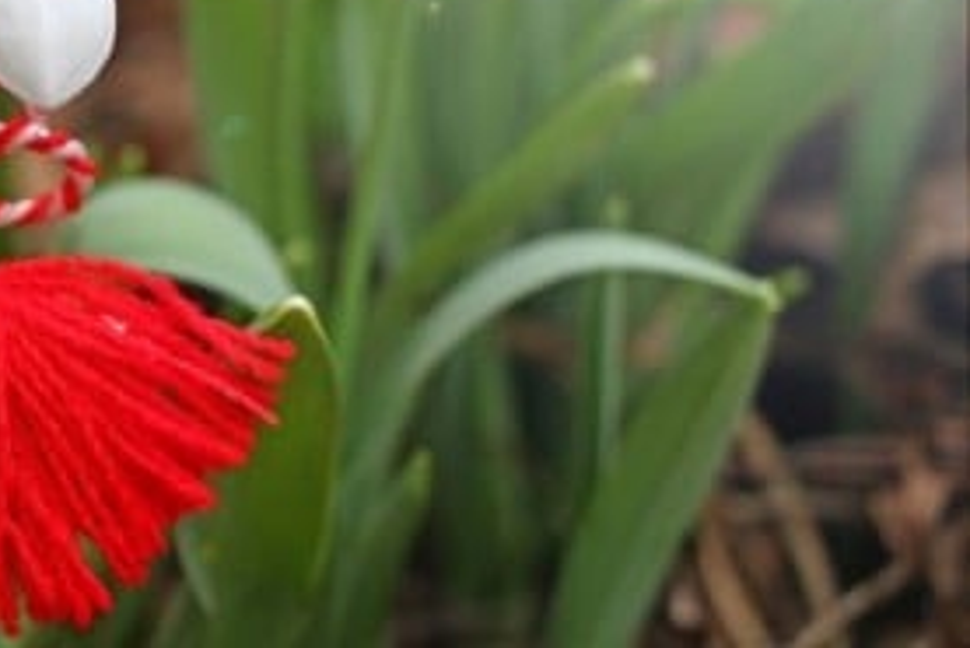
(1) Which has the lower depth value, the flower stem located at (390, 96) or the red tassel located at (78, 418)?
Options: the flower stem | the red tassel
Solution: the red tassel
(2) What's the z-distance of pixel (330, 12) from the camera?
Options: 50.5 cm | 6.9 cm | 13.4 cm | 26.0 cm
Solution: 50.5 cm
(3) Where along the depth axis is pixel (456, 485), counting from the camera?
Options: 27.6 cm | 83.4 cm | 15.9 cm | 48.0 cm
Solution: 48.0 cm
